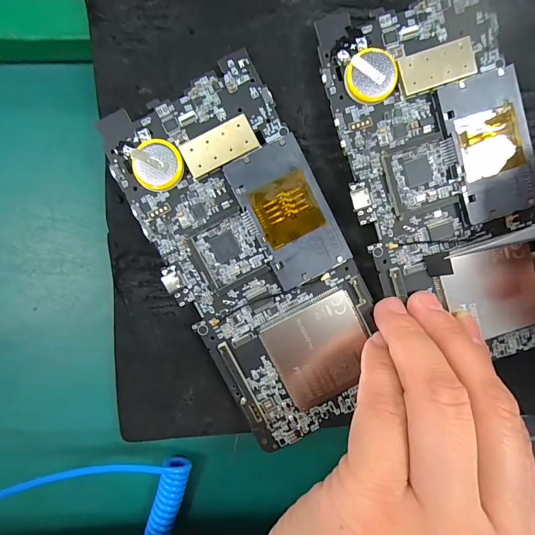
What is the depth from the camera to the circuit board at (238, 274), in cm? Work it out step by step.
Edges: (172, 101), (337, 426)
Actual size parallel to the image plane ≈ 15.4 cm
Size in pixels = √((337 - 172)² + (426 - 101)²) = 364 px
Focal length ≈ 350 px
Distance = focal length × actual size / size in pixels = 350 × 15.4 / 364 = 14.8 cm
